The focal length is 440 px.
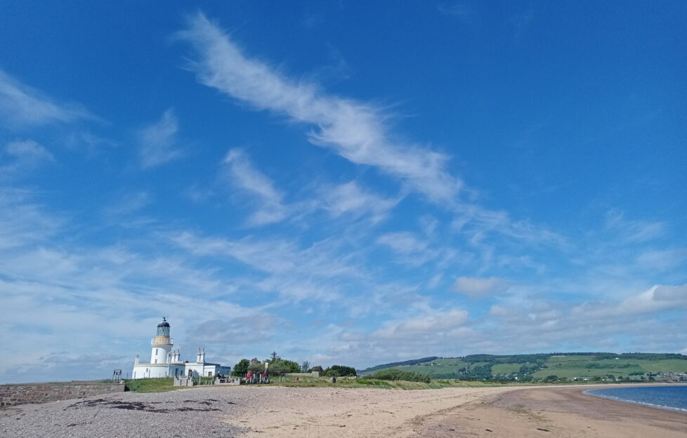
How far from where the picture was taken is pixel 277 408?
2494 centimetres

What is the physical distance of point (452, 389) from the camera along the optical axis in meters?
67.1

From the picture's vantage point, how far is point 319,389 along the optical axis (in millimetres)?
40594

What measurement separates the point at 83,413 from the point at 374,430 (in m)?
14.1

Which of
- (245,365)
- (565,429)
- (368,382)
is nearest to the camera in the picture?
(565,429)

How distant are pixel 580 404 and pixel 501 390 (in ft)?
120

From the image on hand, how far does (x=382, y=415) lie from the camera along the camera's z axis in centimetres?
2372

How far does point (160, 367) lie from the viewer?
67.5 m

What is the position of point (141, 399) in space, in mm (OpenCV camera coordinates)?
(-12726, 11398, 27797)

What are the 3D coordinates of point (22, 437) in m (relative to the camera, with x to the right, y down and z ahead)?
(-11.01, 7.50, 15.12)

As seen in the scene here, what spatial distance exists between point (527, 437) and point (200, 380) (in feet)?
128

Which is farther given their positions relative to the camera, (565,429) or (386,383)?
(386,383)

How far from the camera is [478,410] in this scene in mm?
31375

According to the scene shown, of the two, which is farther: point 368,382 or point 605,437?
point 368,382

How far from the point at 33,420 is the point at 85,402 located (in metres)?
8.60

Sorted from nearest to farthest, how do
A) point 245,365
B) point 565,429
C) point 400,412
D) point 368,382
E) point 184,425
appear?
point 184,425, point 565,429, point 400,412, point 368,382, point 245,365

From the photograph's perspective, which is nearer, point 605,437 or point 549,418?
point 605,437

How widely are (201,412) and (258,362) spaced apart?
55.7 meters

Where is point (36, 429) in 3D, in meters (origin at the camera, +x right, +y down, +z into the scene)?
(-11.86, 8.14, 17.06)

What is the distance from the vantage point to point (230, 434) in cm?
1627

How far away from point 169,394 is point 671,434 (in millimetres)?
30628

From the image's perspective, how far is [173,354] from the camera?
2847 inches

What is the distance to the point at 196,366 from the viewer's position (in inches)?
2685
